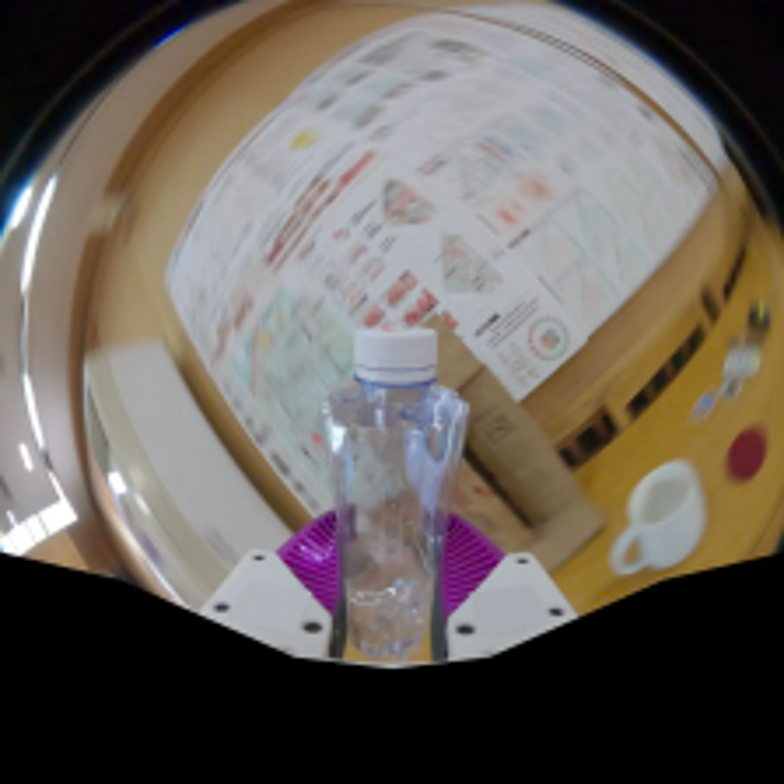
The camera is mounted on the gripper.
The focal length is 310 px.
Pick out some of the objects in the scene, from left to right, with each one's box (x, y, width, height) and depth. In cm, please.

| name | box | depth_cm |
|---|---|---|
| large printed paper poster | [168, 14, 546, 500] | 50.7 |
| brown cardboard box | [427, 318, 175, 252] | 46.6 |

